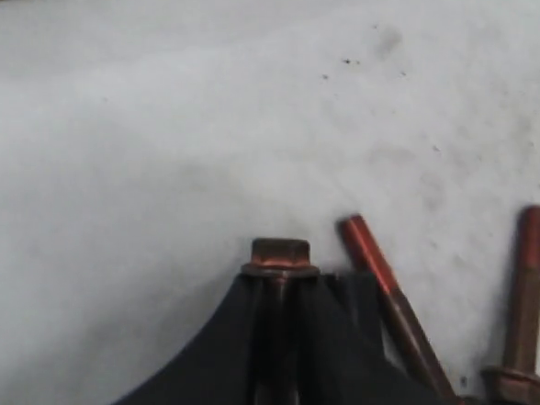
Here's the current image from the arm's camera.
The estimated distance from point x=184, y=357 to the rusty hex-head steel bolt located at x=280, y=254 is 0.042 meters.
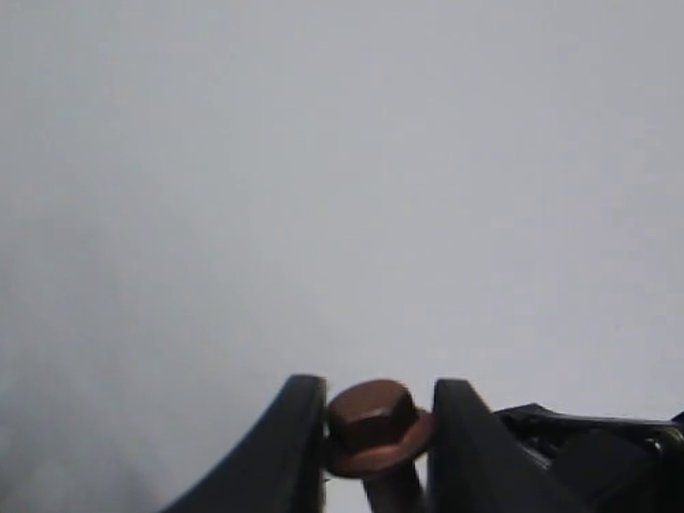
The estimated distance from point x=130, y=85 to the copper-coloured bolt located at x=377, y=427 is 0.576 meters.
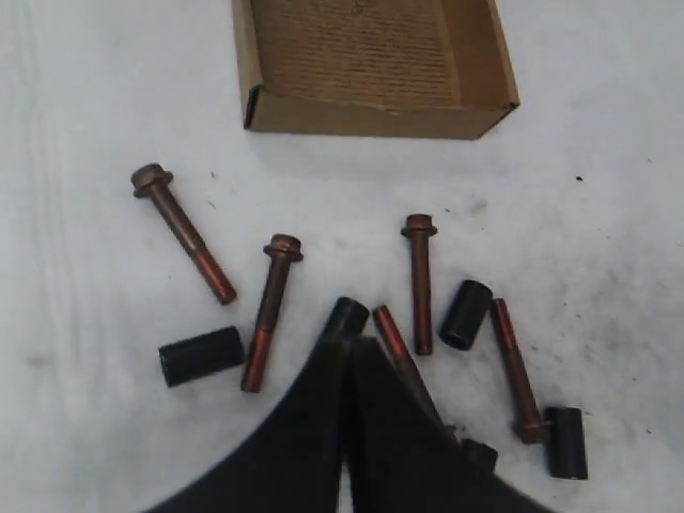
The estimated distance from the cardboard box located at x=374, y=117 to point x=627, y=73 is 0.229 meters.
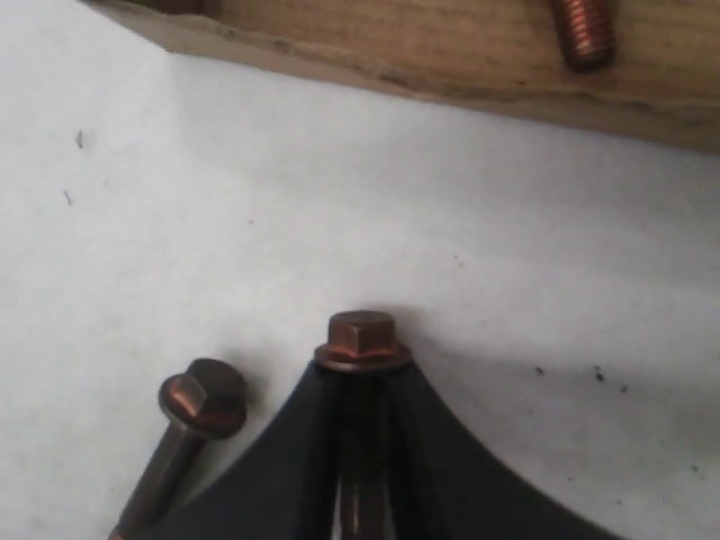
The estimated distance from point x=541, y=144 to the copper hex bolt located at x=362, y=338 is 0.055 meters.
